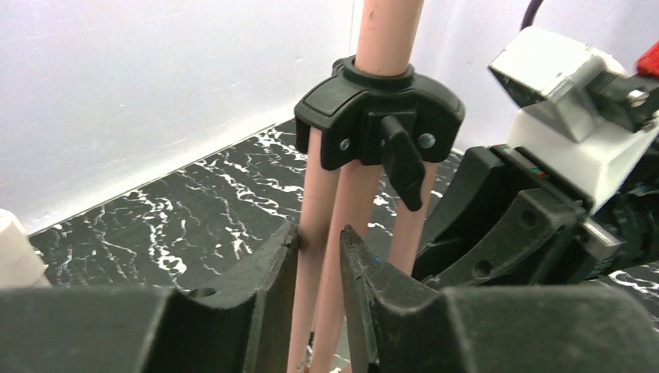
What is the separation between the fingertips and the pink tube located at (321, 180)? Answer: approx. 31 millimetres
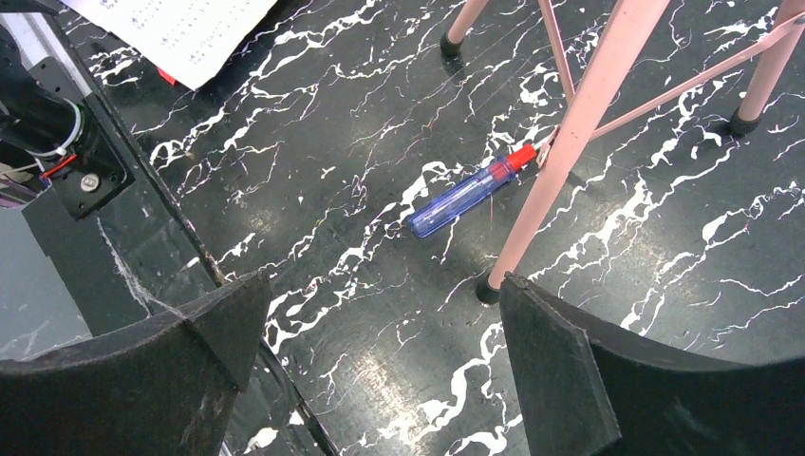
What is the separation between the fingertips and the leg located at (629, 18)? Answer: approx. 125 millimetres
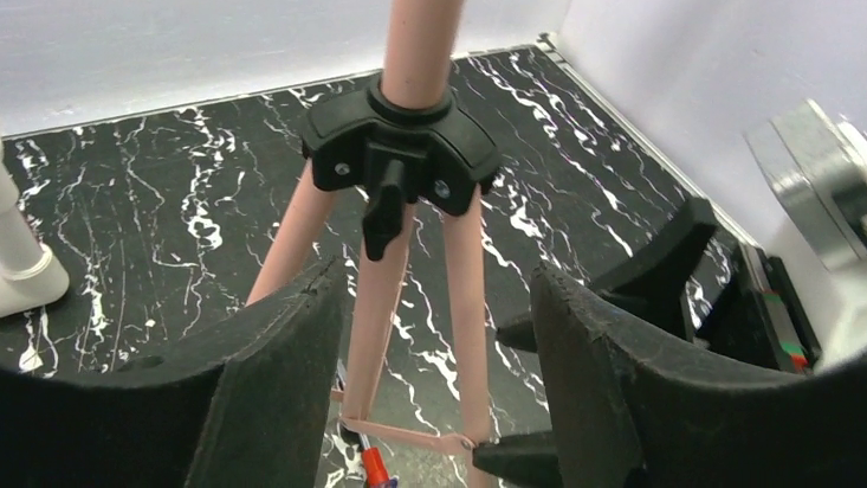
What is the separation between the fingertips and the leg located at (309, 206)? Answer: approx. 49 millimetres
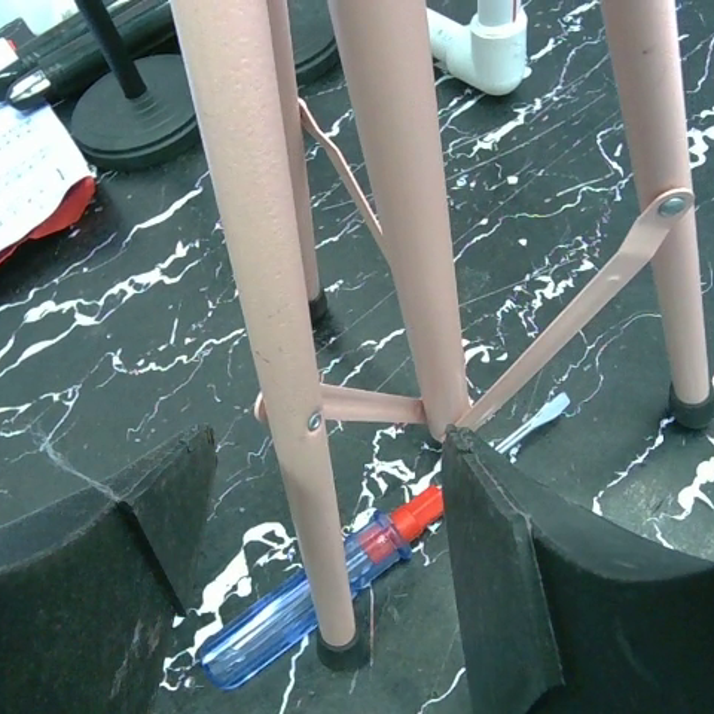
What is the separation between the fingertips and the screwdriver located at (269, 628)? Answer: approx. 140 millimetres
